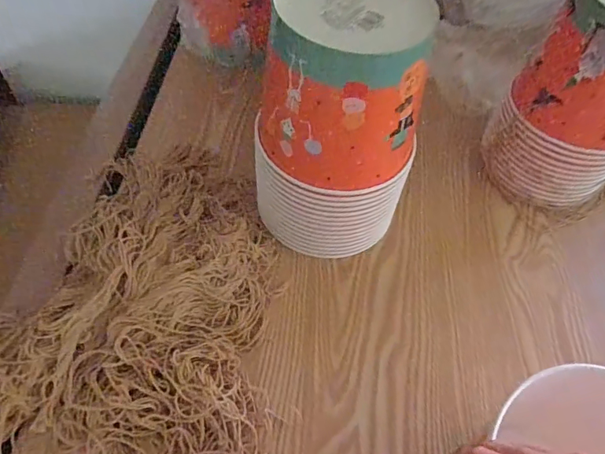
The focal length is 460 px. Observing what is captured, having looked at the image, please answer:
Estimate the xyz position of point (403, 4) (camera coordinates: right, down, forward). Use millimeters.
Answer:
(83, -181, 382)

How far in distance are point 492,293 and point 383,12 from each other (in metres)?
0.308

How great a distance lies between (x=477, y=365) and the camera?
0.442 meters

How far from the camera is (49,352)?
0.382 metres

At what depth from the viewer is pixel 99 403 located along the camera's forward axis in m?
0.373

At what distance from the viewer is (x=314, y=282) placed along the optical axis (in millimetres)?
489

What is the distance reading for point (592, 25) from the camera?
440 millimetres

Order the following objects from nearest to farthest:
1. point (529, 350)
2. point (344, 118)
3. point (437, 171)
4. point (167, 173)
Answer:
point (344, 118)
point (529, 350)
point (167, 173)
point (437, 171)

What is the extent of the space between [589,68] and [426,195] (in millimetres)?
210

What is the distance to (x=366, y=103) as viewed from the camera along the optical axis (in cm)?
35.8

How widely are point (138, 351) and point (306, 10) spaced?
31.2 centimetres

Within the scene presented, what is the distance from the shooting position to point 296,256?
1.663 ft

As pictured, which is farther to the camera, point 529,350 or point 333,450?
point 529,350

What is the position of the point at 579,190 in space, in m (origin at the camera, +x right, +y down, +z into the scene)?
(0.338, -0.043, 0.547)

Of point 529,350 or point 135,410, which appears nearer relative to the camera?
point 135,410

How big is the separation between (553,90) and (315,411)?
41.4cm

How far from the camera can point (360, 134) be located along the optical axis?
0.380 metres

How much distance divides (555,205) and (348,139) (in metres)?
0.325

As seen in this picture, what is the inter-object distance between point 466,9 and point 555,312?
20.25 inches

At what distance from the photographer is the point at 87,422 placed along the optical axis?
376 mm

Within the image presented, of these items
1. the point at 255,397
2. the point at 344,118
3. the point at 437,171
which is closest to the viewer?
the point at 344,118

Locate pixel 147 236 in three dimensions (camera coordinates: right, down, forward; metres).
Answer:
(-0.151, 0.010, 0.451)

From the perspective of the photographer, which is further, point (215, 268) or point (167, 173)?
point (167, 173)
